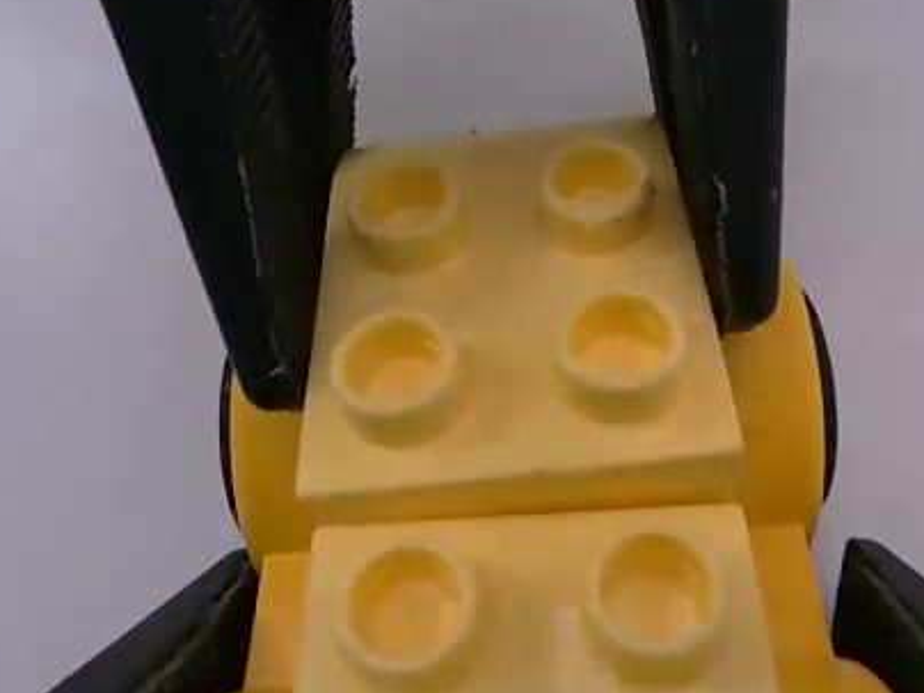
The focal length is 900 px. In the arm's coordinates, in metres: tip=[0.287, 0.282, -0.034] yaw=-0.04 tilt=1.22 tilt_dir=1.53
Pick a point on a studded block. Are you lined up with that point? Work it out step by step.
Studded block: at (515, 314)
Where the gripper would land if lowered vertically: (558, 597)
Offset right in the picture ~ -0.003 m
Offset up in the picture ~ 0.005 m
Picture right, in the arm's axes = (cos(yaw), sin(yaw)) = (cos(-0.04), sin(-0.04)) = (0.999, -0.040)
Picture up, in the arm's axes = (-sin(yaw), cos(yaw)) = (0.040, 0.999)
Move = offset right * picture right + offset up * picture up = -0.003 * (0.999, -0.040) + 0.005 * (0.040, 0.999) = (-0.003, 0.005) m
Target = tip + move = (0.287, 0.282) + (-0.003, 0.005) = (0.284, 0.287) m
Distance to move = sqrt((-0.003)**2 + 0.005**2) = 0.006 m
Lined up (within 0.02 m)? 0.006 < 0.02, so yes
